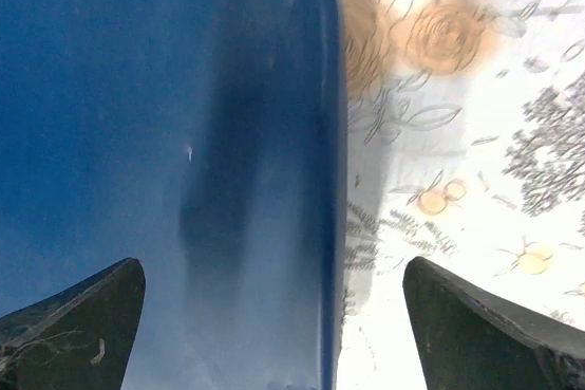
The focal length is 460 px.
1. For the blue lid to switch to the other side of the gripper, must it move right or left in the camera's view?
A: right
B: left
A
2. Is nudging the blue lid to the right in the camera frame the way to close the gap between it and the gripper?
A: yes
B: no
A
